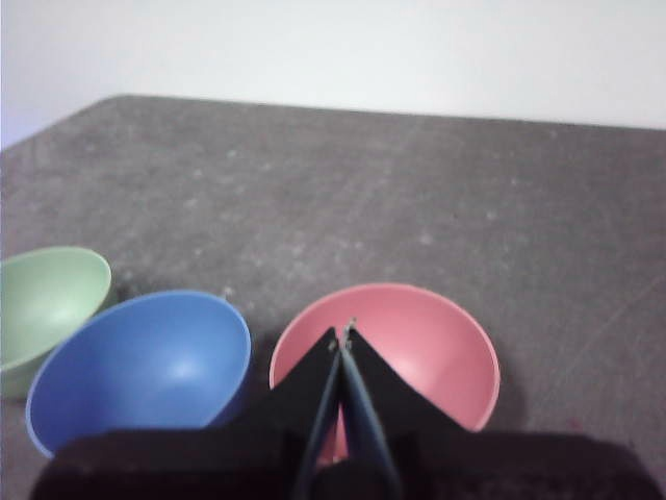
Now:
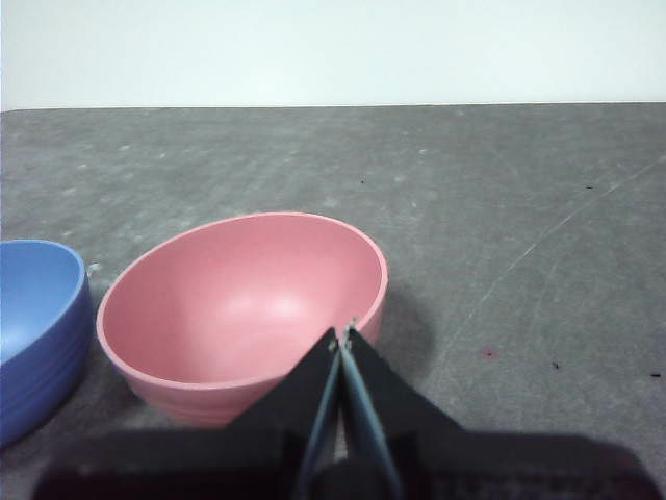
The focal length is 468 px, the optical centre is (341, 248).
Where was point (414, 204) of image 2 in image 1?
[506, 249]
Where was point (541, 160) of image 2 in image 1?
[634, 206]
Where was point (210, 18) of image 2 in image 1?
[312, 24]
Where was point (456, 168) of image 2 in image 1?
[547, 207]
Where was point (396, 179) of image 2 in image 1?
[489, 216]
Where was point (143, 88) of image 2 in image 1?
[242, 84]
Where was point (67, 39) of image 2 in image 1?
[175, 35]
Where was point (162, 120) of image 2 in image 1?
[261, 120]
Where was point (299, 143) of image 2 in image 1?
[392, 161]
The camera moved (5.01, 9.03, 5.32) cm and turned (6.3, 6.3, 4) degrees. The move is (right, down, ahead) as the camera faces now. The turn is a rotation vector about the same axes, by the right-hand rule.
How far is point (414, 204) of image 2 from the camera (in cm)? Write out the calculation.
In image 1: (506, 249)
Lens distortion: small
Without the rotation = (506, 249) rotated by (-6.3, -6.3, -4) degrees = (452, 290)
Disparity in y = 290 - 204 = 86 px
Pixels from centre = 290 - 248 = 42 px
Depth = (focal length × move down - pixels from centre × move ahead) / disparity = (468 × 9.03 - 42 × 5.32) / 86 = (4226.04 - 223.44) / 86 = 4002.6 / 86 = 46.5 cm
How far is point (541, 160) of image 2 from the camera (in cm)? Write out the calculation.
In image 1: (634, 206)
Lens distortion: small
Without the rotation = (634, 206) rotated by (-6.3, -6.3, -4) degrees = (564, 241)
Disparity in y = 241 - 160 = 81 px
Pixels from centre = 241 - 248 = -7 px
Depth = (focal length × move down - pixels from centre × move ahead) / disparity = (468 × 9.03 - (-7) × 5.32) / 81 = (4226.04 - (-37.24)) / 81 = 4263.28 / 81 = 52.6 cm
